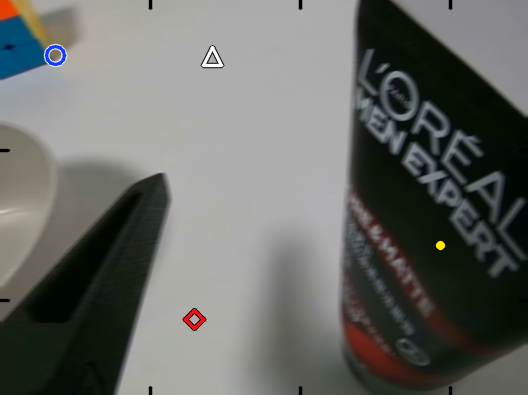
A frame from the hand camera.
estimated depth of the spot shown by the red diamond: 20.3 cm
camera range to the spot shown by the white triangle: 31.3 cm
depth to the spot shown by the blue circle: 34.2 cm
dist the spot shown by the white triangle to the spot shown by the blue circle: 12.1 cm
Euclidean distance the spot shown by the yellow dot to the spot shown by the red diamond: 14.3 cm
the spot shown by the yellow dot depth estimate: 8.4 cm
